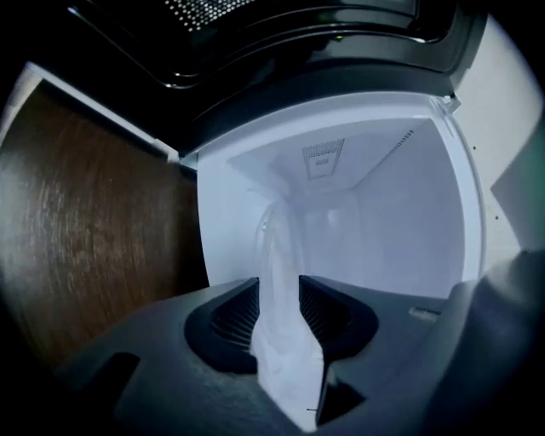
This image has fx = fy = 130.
**Question:** Which is at less depth: the point at x=212, y=229 or the point at x=320, y=216?
**Answer:** point at x=212, y=229

**Question:** How far away does the point at x=261, y=136 sit from the point where this was shot, in cm? Leave out the unit.
**Answer:** 9.2

**Question:** If you measured straight from the point at x=206, y=225 to the point at x=325, y=225 with a ruler, what would you get, in cm? Leave out the unit.
**Answer:** 24.0

**Question:** Camera-wise, the point at x=325, y=225 or the point at x=211, y=272, which is closer?
**Answer:** point at x=211, y=272

**Question:** Say the depth of the point at x=217, y=168. (in cm) Leave out the unit.
**Answer:** 10.6

